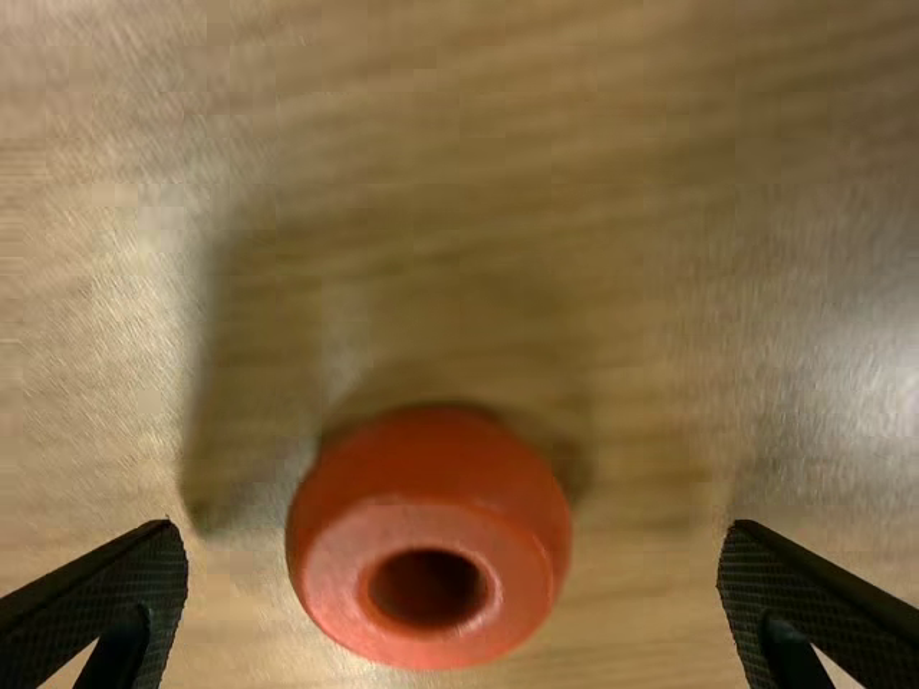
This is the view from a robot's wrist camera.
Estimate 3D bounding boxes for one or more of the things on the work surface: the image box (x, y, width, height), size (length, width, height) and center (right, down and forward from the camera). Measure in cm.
- orange ring-shaped object: [287, 406, 285, 263], [3.9, 3.7, 2.1], [-0.6, 2.9, 8.6] cm

